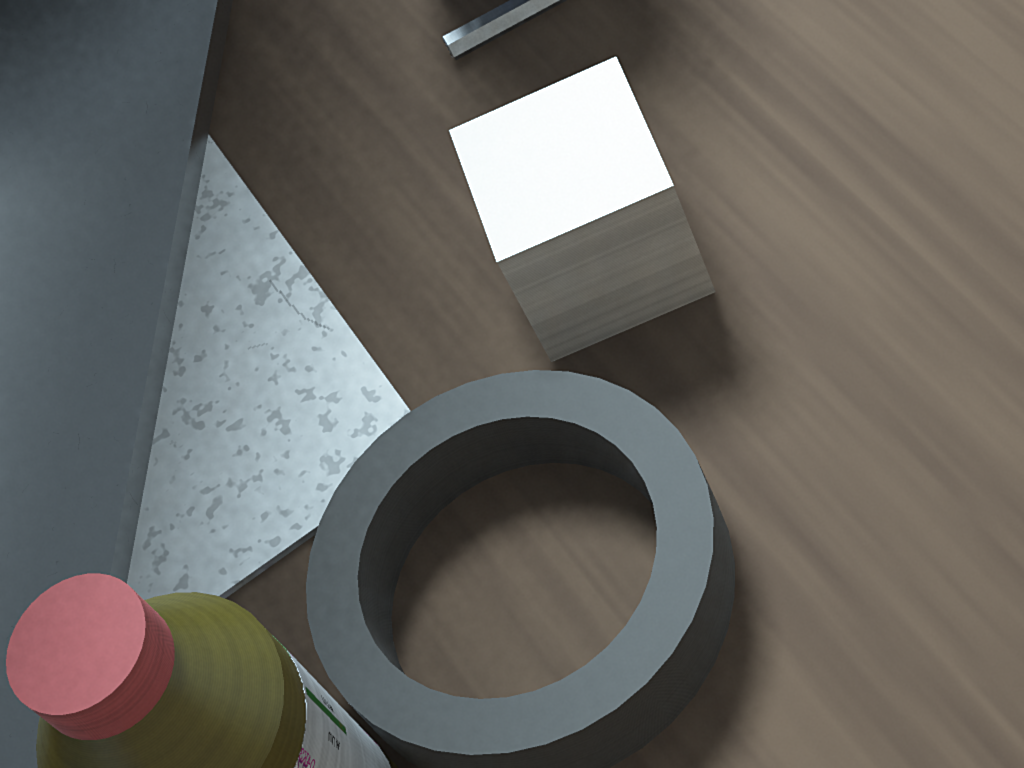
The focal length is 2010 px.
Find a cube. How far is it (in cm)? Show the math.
Position in the image: (581, 210)
Edge pixels: (528, 95), (631, 327)
Size in pixels = √((631 − 528)² + (327 − 95)²) = 254 px
Real size ≈ 6.7 cm
Distance from the camera = focal length × real size ÷ size in pixels = 2010 × 6.7 ÷ 254 = 53.0 cm
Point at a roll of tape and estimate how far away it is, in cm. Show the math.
Position in the image: (469, 455)
Edge pixels: (308, 569), (734, 569)
Size in pixels = 734 − 308 = 426 px
Real size ≈ 10.6 cm
Distance from the camera = focal length × real size ÷ size in pixels = 2010 × 10.6 ÷ 426 = 50.0 cm
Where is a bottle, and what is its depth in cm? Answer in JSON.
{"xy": [171, 685], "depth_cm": 39.7}
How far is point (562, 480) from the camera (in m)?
0.520
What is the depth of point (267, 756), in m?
0.408
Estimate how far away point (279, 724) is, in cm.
41.0
